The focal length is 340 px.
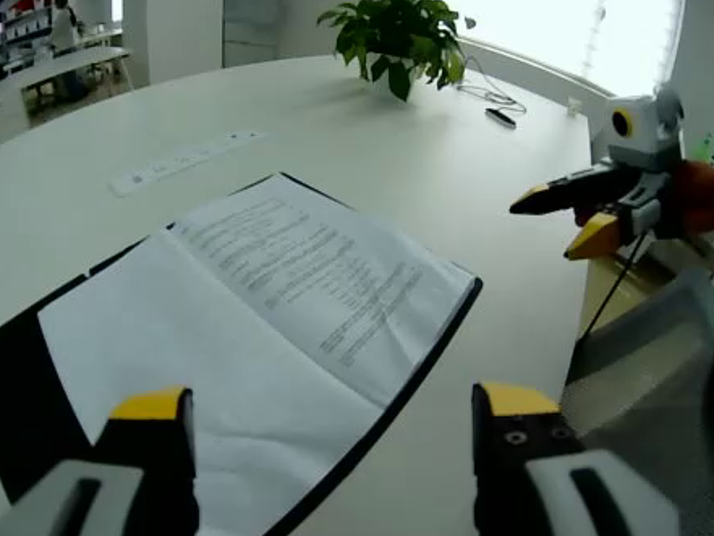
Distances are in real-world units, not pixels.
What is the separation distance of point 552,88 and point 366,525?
2.474 m

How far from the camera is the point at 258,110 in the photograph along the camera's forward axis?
2.204ft

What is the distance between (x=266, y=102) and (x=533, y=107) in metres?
1.110

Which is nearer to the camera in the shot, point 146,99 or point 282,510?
point 282,510

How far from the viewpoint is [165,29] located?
6.091ft

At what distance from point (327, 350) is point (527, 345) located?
7.90 inches

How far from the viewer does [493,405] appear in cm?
9.4

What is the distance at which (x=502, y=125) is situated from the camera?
0.856 meters

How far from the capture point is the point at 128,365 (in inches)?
9.01

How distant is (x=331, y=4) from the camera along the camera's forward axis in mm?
2170

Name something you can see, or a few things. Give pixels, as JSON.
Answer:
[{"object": "folder", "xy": [13, 371]}]

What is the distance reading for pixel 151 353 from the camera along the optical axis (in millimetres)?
241

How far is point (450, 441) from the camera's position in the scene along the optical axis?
0.236 meters

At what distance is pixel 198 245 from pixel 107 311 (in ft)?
0.400

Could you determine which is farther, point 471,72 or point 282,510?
point 471,72

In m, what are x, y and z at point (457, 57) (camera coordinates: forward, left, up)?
(0.757, -0.280, 0.552)

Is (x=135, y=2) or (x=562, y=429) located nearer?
(x=562, y=429)

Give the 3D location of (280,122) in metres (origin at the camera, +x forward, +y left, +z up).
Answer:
(0.630, 0.152, 0.292)
